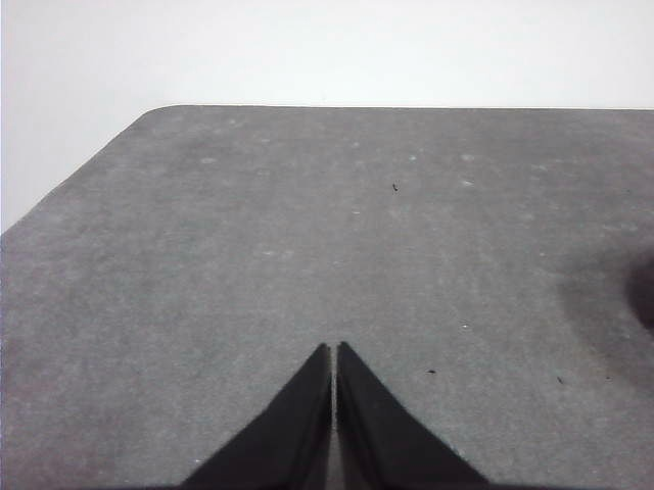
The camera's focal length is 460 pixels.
Q: Which object has the greater depth, point column 253, row 252 or point column 131, row 475?
A: point column 253, row 252
Q: Which of point column 112, row 205 and point column 364, row 390 is at the front, depth-wise?
A: point column 364, row 390
Q: In this picture, how far from the camera is point column 382, row 188? Answer in cm. Just the number.
A: 47.4
Q: What depth would a depth sensor at the camera report for point column 510, row 183? Answer in cm. Just the number.
A: 48.7
